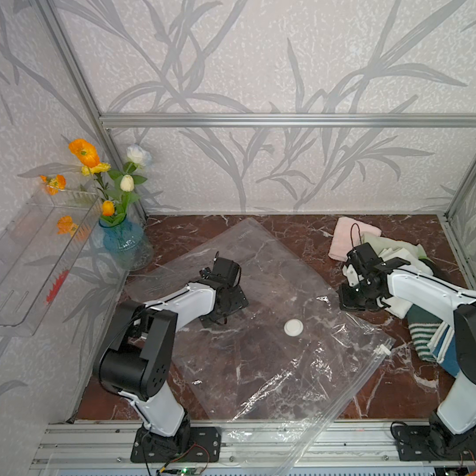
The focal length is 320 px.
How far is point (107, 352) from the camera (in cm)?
48.3
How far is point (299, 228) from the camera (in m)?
1.189
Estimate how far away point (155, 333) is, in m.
0.485
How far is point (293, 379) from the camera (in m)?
0.842
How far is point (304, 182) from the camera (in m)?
1.170
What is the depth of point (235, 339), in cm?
92.3
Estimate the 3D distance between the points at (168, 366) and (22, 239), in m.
0.483
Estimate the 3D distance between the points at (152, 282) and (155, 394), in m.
0.649
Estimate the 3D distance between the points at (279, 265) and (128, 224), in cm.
48.7
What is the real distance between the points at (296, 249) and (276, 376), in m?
0.439
